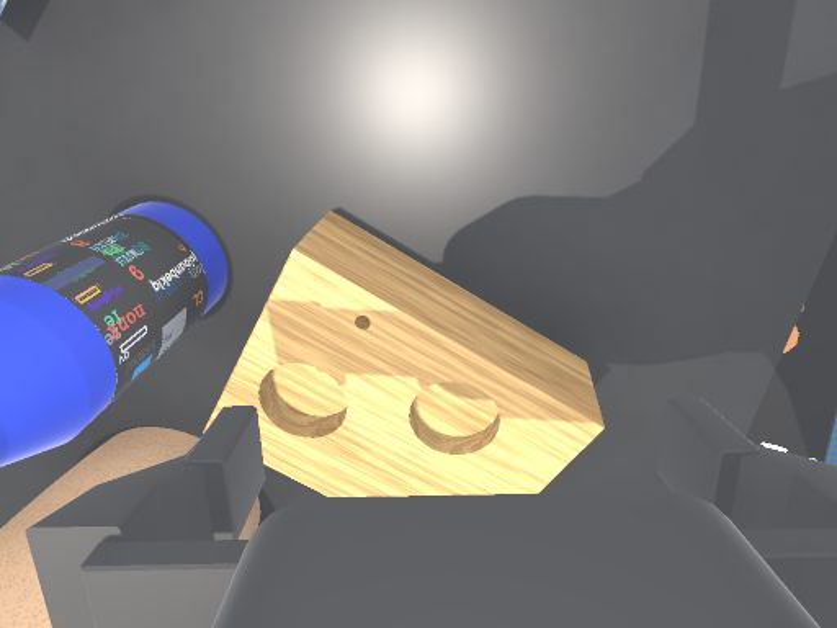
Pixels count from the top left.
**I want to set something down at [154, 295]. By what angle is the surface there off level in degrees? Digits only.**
90

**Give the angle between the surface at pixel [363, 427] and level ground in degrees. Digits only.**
0

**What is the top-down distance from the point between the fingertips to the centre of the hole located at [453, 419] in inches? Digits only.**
0.8

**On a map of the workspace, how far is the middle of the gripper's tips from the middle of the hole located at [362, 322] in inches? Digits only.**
1.3

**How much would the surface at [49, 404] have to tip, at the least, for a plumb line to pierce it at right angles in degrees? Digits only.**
68

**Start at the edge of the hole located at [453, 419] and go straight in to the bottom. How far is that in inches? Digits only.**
0.4

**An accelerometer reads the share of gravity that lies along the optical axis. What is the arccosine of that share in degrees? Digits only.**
28

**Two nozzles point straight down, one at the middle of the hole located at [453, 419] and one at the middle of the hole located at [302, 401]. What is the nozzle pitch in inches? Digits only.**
1.9

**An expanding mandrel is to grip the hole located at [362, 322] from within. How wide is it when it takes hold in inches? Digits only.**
0.2

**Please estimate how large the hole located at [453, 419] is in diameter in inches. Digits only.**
1.1

